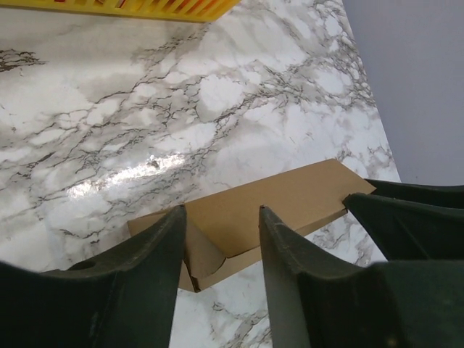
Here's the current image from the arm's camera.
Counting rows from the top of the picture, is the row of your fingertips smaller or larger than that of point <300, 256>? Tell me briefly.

The row number is smaller for the fingertips.

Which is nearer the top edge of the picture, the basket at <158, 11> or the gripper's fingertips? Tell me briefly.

The basket at <158, 11> is closer to the top edge than the gripper's fingertips.

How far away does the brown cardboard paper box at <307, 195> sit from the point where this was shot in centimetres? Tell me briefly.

About 22.7 cm from the camera.

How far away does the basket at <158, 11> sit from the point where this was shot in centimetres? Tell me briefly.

About 26.9 cm from the camera.

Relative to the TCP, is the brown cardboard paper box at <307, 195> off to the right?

Yes.

